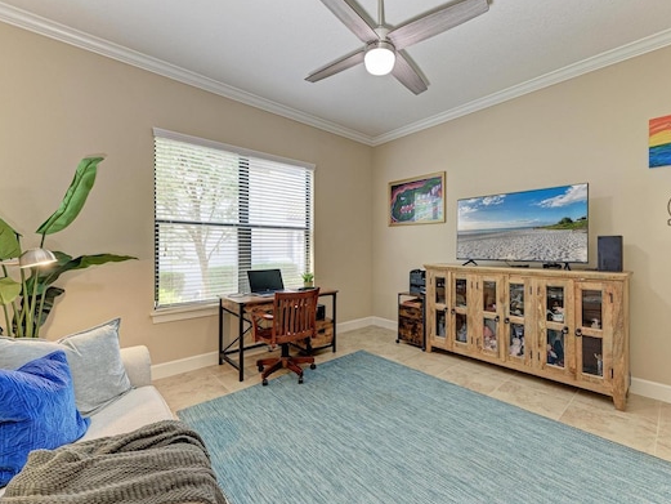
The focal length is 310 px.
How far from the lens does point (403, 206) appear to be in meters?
4.38

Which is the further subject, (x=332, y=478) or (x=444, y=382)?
(x=444, y=382)

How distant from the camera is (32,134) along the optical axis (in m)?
2.53

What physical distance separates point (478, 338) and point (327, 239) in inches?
87.4

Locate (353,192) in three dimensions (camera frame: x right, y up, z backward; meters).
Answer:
(0.30, 0.88, -4.57)

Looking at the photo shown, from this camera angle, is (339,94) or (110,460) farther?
(339,94)

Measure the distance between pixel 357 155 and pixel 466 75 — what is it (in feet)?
6.42

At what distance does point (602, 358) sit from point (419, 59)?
9.50 ft

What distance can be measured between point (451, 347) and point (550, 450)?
151 cm

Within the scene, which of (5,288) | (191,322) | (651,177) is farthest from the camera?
(191,322)

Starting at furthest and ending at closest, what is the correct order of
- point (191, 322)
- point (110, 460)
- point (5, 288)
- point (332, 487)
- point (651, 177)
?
point (191, 322), point (651, 177), point (5, 288), point (332, 487), point (110, 460)

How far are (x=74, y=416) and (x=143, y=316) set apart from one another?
1.62 m

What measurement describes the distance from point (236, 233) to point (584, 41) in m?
3.64

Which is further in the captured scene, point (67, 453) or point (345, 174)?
point (345, 174)

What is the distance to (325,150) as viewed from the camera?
4217 mm

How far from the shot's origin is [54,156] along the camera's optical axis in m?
2.61

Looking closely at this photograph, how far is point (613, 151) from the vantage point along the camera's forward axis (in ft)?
8.38

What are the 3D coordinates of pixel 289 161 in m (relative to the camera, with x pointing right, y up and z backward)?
(-0.54, 1.11, -3.84)

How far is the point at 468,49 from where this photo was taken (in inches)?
99.8

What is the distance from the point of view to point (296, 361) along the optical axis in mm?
3060

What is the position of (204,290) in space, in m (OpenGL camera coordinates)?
(-1.33, -0.39, -3.31)

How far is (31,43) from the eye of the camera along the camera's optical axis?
2506 mm

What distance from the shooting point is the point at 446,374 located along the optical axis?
2965 millimetres
